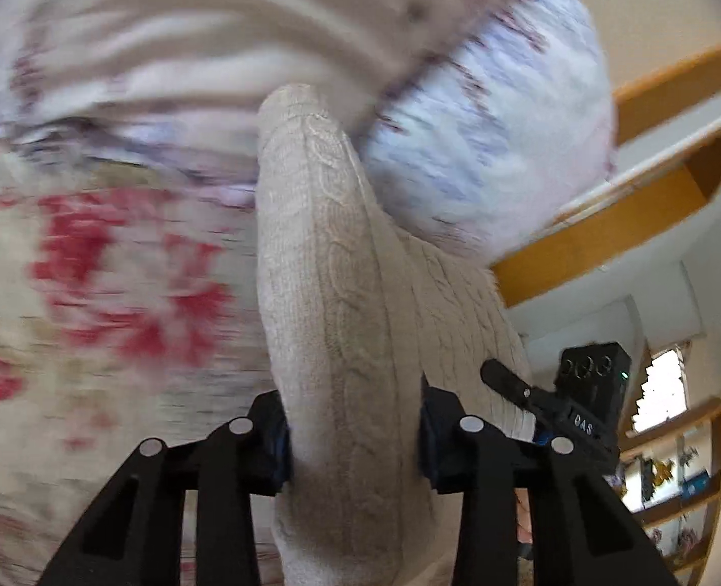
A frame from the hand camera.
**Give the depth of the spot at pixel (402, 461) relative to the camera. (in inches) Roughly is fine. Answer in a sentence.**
The camera sees the spot at pixel (402, 461) at a depth of 3 inches.

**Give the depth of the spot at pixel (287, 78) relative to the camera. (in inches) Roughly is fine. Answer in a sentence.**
The camera sees the spot at pixel (287, 78) at a depth of 6 inches.

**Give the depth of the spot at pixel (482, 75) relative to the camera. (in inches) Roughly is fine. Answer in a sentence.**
The camera sees the spot at pixel (482, 75) at a depth of 9 inches.

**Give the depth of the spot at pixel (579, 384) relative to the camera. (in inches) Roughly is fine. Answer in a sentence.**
The camera sees the spot at pixel (579, 384) at a depth of 9 inches.

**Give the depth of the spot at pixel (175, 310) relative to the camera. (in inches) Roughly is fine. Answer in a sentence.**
The camera sees the spot at pixel (175, 310) at a depth of 6 inches.

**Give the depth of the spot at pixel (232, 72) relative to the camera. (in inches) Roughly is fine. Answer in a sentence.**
The camera sees the spot at pixel (232, 72) at a depth of 5 inches.

